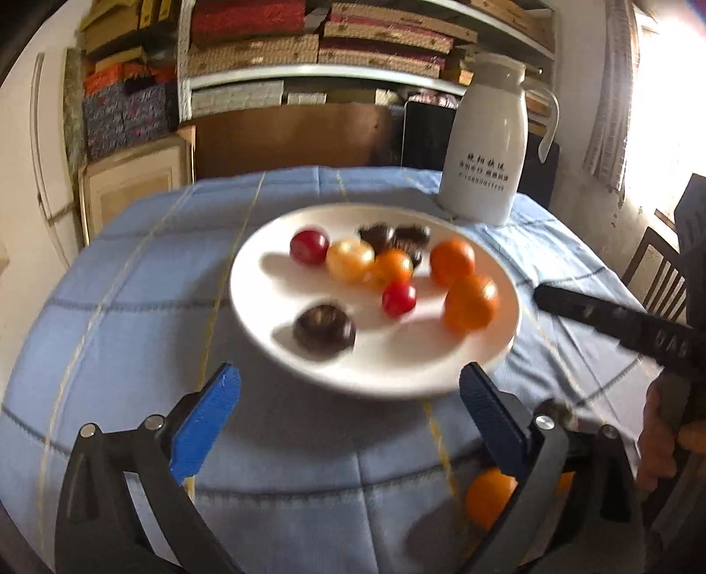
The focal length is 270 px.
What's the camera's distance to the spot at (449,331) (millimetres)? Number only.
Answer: 215
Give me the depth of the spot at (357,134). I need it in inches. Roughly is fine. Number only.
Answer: 40
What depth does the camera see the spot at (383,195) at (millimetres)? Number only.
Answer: 460
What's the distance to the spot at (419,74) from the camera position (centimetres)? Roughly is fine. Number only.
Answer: 87
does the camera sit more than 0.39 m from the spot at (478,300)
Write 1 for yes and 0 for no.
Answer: 0
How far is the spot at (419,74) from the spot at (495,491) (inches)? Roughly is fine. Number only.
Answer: 52
